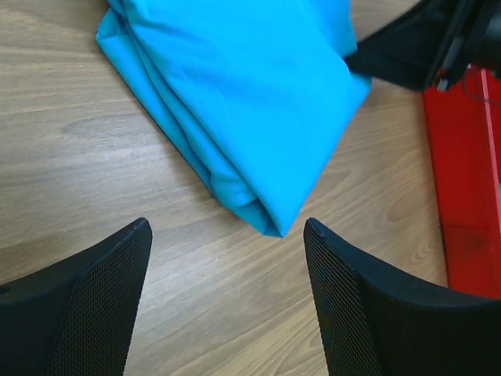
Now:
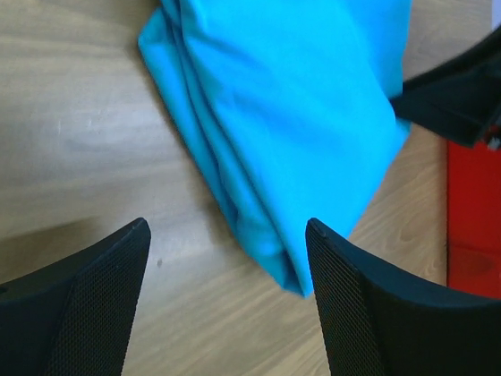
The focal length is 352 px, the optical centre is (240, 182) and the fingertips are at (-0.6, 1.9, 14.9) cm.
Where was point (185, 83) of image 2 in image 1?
[142, 66]
